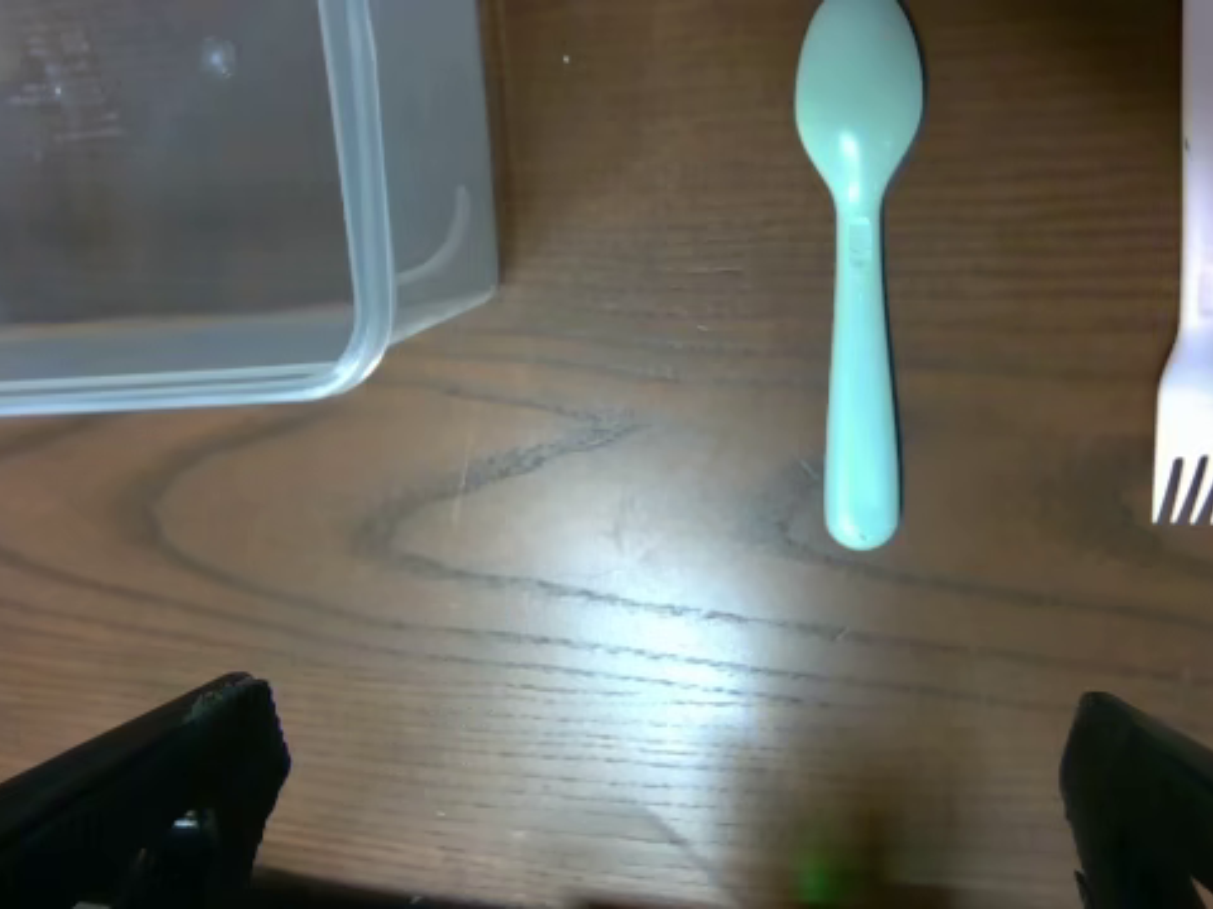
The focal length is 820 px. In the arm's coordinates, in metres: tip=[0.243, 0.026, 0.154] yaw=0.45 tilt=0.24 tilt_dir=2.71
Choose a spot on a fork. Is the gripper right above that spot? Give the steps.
Fork: pixel (1209, 402)
Going straight down, the gripper lands at: (746, 435)
Error right in the image: about 0.127 m
Error up in the image: about 0.016 m
Image right, in the arm's axes = (cos(yaw), sin(yaw)) = (cos(0.45), sin(0.45)) = (0.900, 0.435)
Image up, in the arm's axes = (-sin(yaw), cos(yaw)) = (-0.435, 0.900)
Move = error right * image right + error up * image up = 0.127 * (0.900, 0.435) + 0.016 * (-0.435, 0.900) = (0.107, 0.070) m
Target = tip + move = (0.243, 0.026) + (0.107, 0.070) = (0.350, 0.096) m
Distance to move = sqrt(0.107^2 + 0.070^2) = 0.128 m
Lined up (within 0.02 m)? 0.128 >= 0.02, so no
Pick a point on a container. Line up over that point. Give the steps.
Container: pixel (175, 178)
Going straight down, the gripper lands at: (746, 435)
Error right in the image: about -0.188 m
Error up in the image: about 0.080 m
Image right, in the arm's axes = (cos(yaw), sin(yaw)) = (cos(0.45), sin(0.45)) = (0.900, 0.435)
Image up, in the arm's axes = (-sin(yaw), cos(yaw)) = (-0.435, 0.900)
Move = error right * image right + error up * image up = -0.188 * (0.900, 0.435) + 0.080 * (-0.435, 0.900) = (-0.204, -0.010) m
Target = tip + move = (0.243, 0.026) + (-0.204, -0.010) = (0.039, 0.016) m
Distance to move = sqrt((-0.204)^2 + (-0.010)^2) = 0.204 m
Lined up before the move (within 0.02 m)? 0.204 >= 0.02, so no
